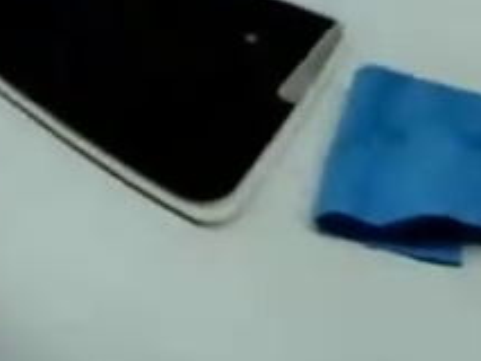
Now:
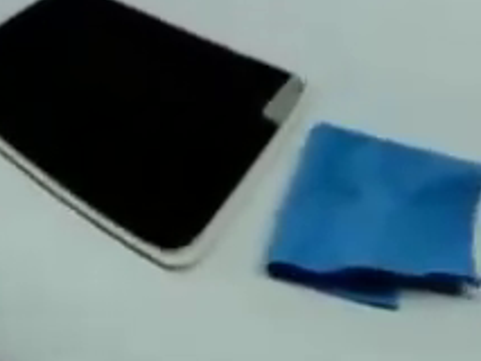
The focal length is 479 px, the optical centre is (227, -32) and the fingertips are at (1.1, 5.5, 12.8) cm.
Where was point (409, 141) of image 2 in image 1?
[458, 83]
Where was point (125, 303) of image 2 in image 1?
[152, 266]
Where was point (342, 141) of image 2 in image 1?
[390, 83]
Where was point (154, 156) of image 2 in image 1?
[184, 104]
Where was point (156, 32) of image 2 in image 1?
out of view
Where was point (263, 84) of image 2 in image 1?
[303, 30]
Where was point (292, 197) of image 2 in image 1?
[339, 143]
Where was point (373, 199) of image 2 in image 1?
[428, 143]
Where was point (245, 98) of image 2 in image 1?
[282, 43]
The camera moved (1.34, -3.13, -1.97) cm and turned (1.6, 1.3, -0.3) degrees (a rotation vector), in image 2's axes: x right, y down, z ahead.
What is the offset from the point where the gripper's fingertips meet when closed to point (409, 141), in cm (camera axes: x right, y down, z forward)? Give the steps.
In image 1: (458, 83)
Lens distortion: too large to triangulate
Depth by eye ≈ 27.7 cm
Right of the camera ≈ 11.7 cm
Down from the camera ≈ 11.1 cm
From the fingertips = (right, down, depth) - fingertips = (11.7, 11.1, 27.7) - (1.1, 5.5, 12.8) = (10.6, 5.6, 14.9) cm
Between the fingers? no
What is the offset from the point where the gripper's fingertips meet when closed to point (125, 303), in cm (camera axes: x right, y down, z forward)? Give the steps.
In image 1: (152, 266)
Lens distortion: too large to triangulate
Depth by eye ≈ 18.0 cm
Right of the camera ≈ -4.8 cm
Down from the camera ≈ 15.7 cm
From the fingertips = (right, down, depth) - fingertips = (-4.8, 15.7, 18.0) - (1.1, 5.5, 12.8) = (-5.9, 10.2, 5.2) cm
Between the fingers? no
